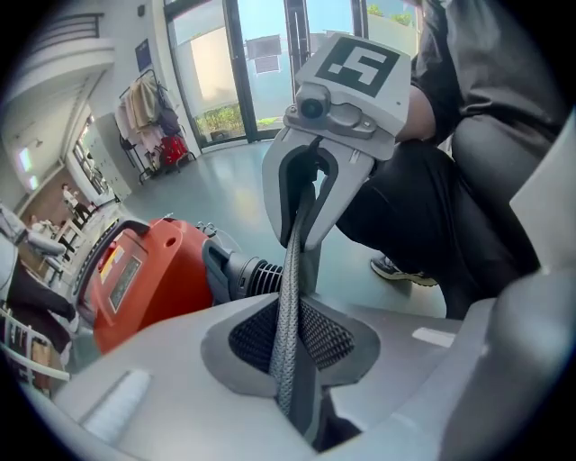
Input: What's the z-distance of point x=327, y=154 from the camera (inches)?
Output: 4.1in
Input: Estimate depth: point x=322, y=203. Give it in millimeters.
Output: 105mm
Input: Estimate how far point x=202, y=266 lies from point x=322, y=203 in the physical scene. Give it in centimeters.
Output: 11.8cm
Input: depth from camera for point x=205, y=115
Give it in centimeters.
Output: 160.1cm
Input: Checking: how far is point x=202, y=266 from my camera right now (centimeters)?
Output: 11.0cm
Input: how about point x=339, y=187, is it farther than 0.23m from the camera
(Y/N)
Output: N
